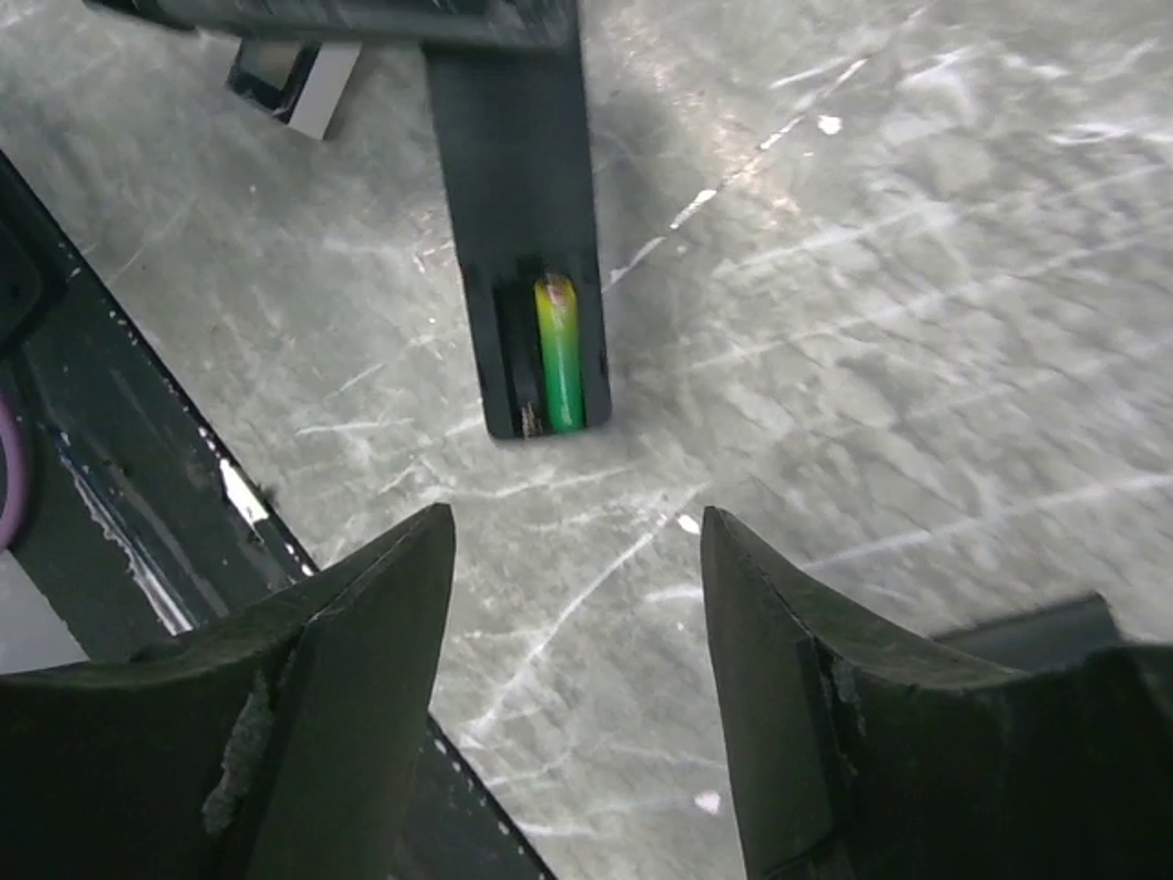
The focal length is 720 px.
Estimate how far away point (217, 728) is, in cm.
6.0
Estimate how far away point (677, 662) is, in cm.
26.6
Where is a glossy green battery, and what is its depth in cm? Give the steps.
Location: (556, 297)
Edges: (554, 277), (568, 432)
Span in pixels = √((568 - 554)² + (432 - 277)²) = 156 px
Real span ≈ 4.3 cm
Depth = focal length × real span / span in pixels = 720 × 4.3 / 156 = 19.8 cm
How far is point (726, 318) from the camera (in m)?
0.249
